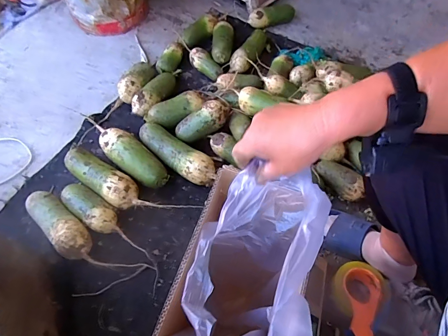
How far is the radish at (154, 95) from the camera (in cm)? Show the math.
Edges: (131, 112), (176, 75)
Actual size ≈ 17.6 cm
Size in the image = √((176 - 131)² + (112 - 75)²) = 58 px
Focal length ≈ 320 px
Depth = focal length × actual size / size in the image = 320 × 17.6 / 58 = 97.1 cm
